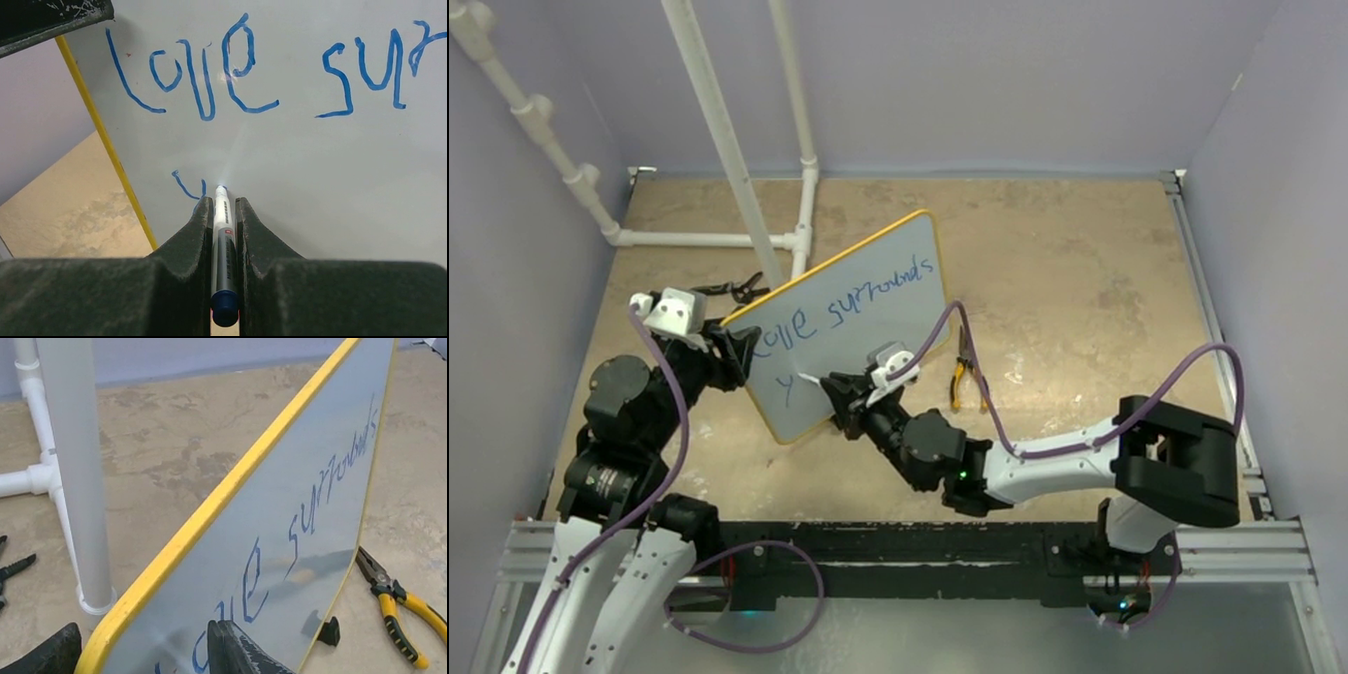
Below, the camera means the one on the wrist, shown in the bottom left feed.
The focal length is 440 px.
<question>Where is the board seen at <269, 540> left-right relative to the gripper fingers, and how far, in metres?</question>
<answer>Just about 0.055 metres to the right.</answer>
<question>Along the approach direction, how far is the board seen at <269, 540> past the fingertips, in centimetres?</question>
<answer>About 7.2 centimetres along the axis.</answer>
